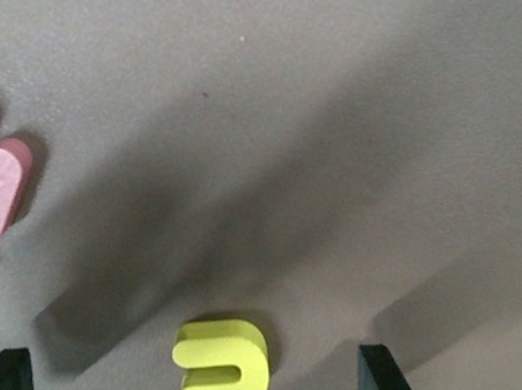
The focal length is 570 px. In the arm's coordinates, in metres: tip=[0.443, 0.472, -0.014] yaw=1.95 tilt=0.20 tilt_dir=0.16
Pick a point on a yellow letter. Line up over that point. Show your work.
Yellow letter: at (222, 363)
Spot straight below the gripper: (196, 355)
Gap right in the image: about 0.009 m
Gap up in the image: about 0.012 m
Image right, in the arm's axes = (cos(yaw), sin(yaw)) = (cos(1.95), sin(1.95)) = (-0.370, 0.929)
Image up, in the arm's axes = (-sin(yaw), cos(yaw)) = (-0.929, -0.370)
Move = gap right * image right + gap up * image up = 0.009 * (-0.370, 0.929) + 0.012 * (-0.929, -0.370) = (-0.014, 0.004) m
Goal = tip + move = (0.443, 0.472) + (-0.014, 0.004) = (0.429, 0.476) m
Length of the move = sqrt((-0.014)^2 + 0.004^2) = 0.015 m
Lined up to begin with (within 0.02 m)? 0.015 < 0.02, so yes
